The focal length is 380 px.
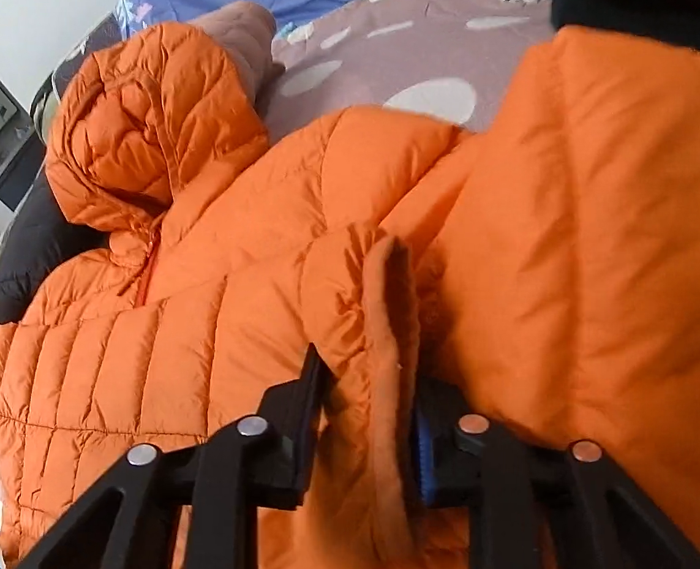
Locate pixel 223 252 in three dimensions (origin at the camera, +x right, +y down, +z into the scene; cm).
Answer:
(-6.9, -1.7, 19.5)

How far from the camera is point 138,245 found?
0.920ft

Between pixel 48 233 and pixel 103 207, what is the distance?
0.429 feet

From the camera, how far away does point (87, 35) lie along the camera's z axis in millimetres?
929

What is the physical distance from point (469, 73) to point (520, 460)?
0.811ft

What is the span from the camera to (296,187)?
17.3 centimetres

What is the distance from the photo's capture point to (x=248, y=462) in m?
0.068

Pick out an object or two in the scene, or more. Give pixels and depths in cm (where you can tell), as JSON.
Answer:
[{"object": "jacket", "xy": [137, 350], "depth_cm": 18.4}, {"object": "sleeve fabric", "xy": [646, 258]}]

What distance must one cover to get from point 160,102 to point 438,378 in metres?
0.275

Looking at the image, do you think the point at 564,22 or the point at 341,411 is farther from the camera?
the point at 564,22

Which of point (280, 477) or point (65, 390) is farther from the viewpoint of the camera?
point (65, 390)

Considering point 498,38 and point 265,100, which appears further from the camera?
point 265,100

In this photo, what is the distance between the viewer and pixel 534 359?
2.81 inches

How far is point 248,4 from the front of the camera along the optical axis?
1.234ft

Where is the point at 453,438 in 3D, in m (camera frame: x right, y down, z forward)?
(0.022, 0.034, 0.074)

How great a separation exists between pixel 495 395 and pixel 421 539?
41 millimetres

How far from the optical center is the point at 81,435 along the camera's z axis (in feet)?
0.541

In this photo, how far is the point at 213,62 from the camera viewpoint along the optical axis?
0.755 ft
